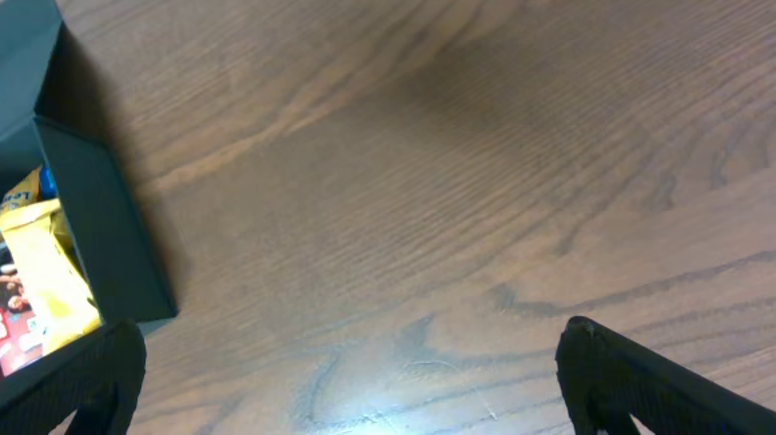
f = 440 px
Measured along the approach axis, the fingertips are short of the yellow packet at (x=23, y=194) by 257 mm.
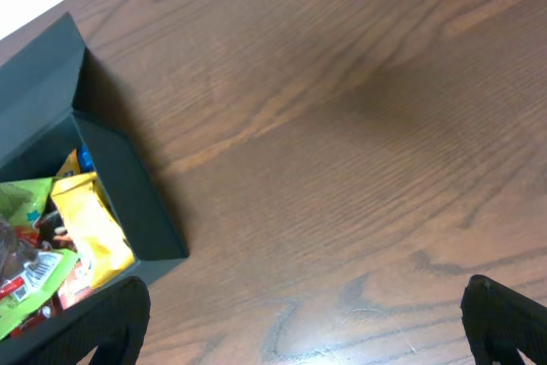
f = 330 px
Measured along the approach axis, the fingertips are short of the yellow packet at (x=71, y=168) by 264 mm.
